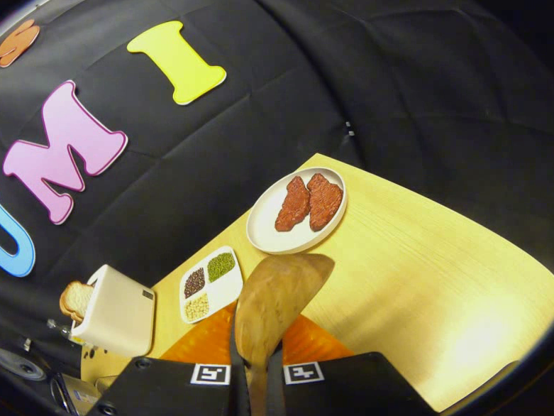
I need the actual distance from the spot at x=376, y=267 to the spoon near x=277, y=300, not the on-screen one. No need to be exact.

Around 208mm.

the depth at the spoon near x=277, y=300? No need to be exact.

The depth is 88mm.

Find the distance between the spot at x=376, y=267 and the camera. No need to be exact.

It's 252mm away.

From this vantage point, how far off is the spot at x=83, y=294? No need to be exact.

300mm, roughly.

